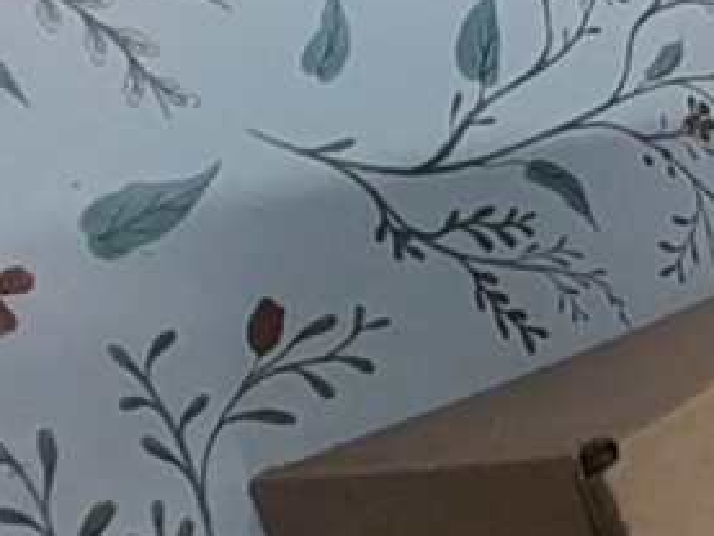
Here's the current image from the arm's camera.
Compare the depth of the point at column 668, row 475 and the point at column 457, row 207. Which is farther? The point at column 457, row 207.
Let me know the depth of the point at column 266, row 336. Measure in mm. ~175 mm.
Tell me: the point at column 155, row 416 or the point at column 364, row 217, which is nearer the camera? The point at column 155, row 416.
